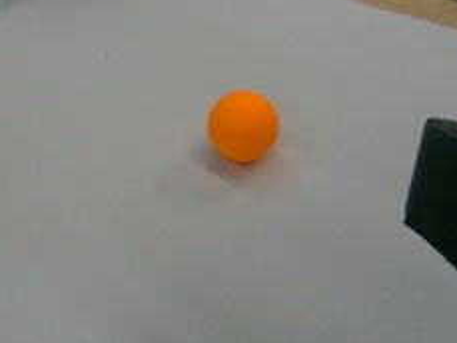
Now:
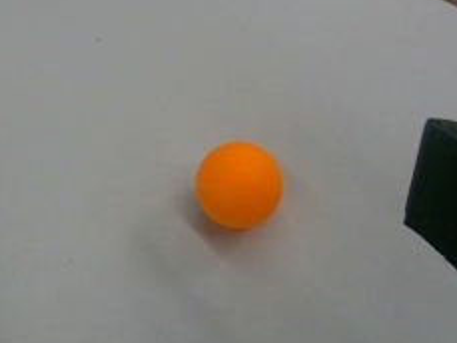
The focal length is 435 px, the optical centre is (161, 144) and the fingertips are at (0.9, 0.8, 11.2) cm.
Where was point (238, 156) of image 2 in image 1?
[240, 98]
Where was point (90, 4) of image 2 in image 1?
[96, 33]
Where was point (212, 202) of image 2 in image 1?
[223, 136]
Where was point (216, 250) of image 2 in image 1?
[229, 182]
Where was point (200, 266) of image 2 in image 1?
[215, 196]
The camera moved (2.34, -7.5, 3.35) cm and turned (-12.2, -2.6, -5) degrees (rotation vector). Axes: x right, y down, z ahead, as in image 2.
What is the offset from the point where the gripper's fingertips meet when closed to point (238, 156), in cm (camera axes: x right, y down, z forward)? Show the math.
Same point in image 1: (240, 98)
Lens distortion: small
With the camera's turn undone = (240, 98) rotated by (12.2, 2.6, 5) degrees = (273, 8)
Shift in y = 8 − 156 = -148 px
Pixels from centre = 8 − 144 = -136 px
Depth = (focal length × move down − pixels from centre × move ahead) ÷ shift = (435 × (-7.5) − (-136) × 3.35) ÷ (-148) = (-3262.5 − (-455.6)) ÷ (-148) = -2806.9 ÷ (-148) = 19.0 cm
Right of the camera = (x − centre x) × depth ÷ focal length = (238 − 161) × 19.0 ÷ 435 = 3.4 cm
Down from the camera = (y − centre y) × depth ÷ focal length = (156 − 144) × 19.0 ÷ 435 = 0.5 cm
Offset = (right, down, depth) − fingertips = (3.4, 0.5, 19.0) − (0.9, 0.8, 11.2) = (2.5, -0.3, 7.8) cm
If I closed now, would that point be between the fingertips? no
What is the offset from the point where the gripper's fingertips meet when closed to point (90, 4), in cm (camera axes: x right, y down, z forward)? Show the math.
Same point in image 1: (96, 33)
Lens distortion: small
With the camera's turn undone = (96, 33) rotated by (12.2, 2.6, 5) degrees = (126, -77)
Shift in y = -77 − 4 = -81 px
Pixels from centre = -77 − 144 = -221 px
Depth = (focal length × move down − pixels from centre × move ahead) ÷ shift = (435 × (-7.5) − (-221) × 3.35) ÷ (-81) = (-3262.5 − (-740.35)) ÷ (-81) = -2522.15 ÷ (-81) = 31.1 cm
Right of the camera = (x − centre x) × depth ÷ focal length = (90 − 161) × 31.1 ÷ 435 = -5.1 cm
Down from the camera = (y − centre y) × depth ÷ focal length = (4 − 144) × 31.1 ÷ 435 = -10.0 cm
Offset = (right, down, depth) − fingertips = (-5.1, -10.0, 31.1) − (0.9, 0.8, 11.2) = (-6.0, -10.8, 19.9) cm
If I closed now, would that point be between the fingertips? no
